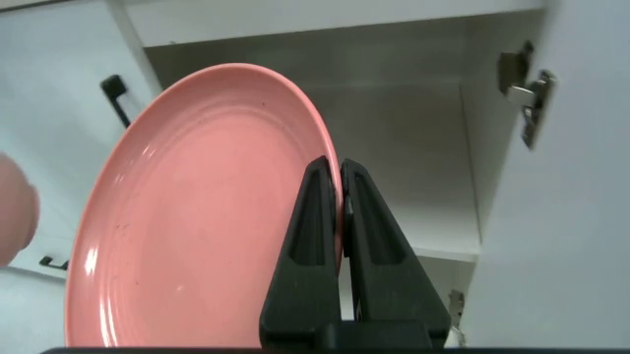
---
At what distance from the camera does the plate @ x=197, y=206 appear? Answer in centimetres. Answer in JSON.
{"answer_cm": 17}
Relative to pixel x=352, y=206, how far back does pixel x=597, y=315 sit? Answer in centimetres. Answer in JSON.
{"answer_cm": 9}
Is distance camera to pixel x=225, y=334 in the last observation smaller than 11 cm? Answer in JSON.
{"answer": false}
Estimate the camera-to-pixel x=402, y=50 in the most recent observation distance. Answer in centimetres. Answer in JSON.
{"answer_cm": 78}
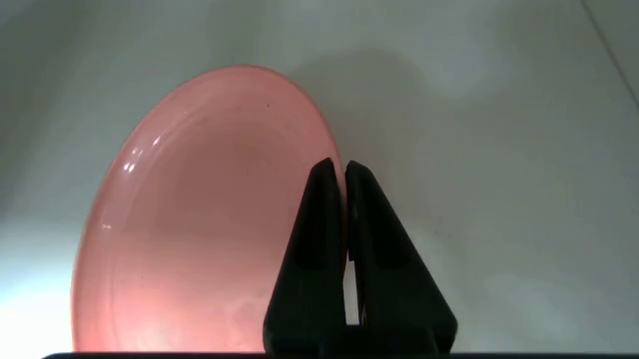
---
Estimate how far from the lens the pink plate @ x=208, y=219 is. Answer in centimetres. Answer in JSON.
{"answer_cm": 17}
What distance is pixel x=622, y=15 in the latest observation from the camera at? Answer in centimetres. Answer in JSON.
{"answer_cm": 21}
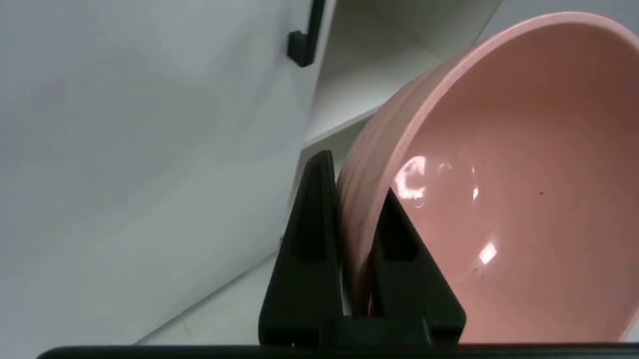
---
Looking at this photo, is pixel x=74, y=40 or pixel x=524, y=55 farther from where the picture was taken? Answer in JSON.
{"answer": "pixel x=74, y=40"}
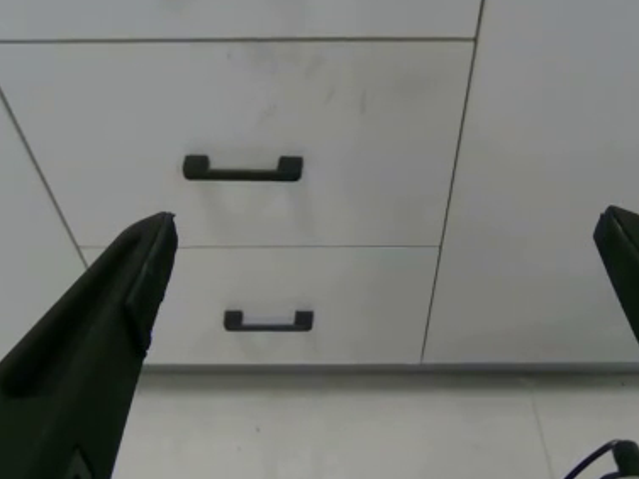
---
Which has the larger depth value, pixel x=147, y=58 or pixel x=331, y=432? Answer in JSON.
{"answer": "pixel x=331, y=432"}
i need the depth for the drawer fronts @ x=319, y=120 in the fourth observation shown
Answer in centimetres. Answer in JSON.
{"answer_cm": 47}
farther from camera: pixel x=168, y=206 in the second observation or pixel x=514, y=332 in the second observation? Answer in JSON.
{"answer": "pixel x=168, y=206 in the second observation"}
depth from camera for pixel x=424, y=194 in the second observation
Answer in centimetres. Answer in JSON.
{"answer_cm": 17}
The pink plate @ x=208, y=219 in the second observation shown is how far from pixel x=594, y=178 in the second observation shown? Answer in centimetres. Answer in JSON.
{"answer_cm": 19}
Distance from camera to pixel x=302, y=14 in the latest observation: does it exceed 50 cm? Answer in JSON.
{"answer": false}
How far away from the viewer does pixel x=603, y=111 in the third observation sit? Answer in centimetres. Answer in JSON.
{"answer_cm": 13}
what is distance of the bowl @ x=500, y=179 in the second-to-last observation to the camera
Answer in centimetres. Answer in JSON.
{"answer_cm": 17}
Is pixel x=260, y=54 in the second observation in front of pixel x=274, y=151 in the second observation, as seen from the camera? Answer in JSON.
{"answer": false}
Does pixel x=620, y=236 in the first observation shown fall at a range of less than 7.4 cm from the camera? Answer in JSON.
{"answer": false}
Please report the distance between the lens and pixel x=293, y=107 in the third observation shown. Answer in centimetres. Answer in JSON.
{"answer_cm": 33}
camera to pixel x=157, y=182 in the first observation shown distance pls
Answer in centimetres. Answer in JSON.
{"answer_cm": 18}
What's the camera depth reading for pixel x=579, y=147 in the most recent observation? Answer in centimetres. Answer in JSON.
{"answer_cm": 48}
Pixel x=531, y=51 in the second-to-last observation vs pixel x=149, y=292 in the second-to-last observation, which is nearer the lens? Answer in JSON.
{"answer": "pixel x=531, y=51 in the second-to-last observation"}
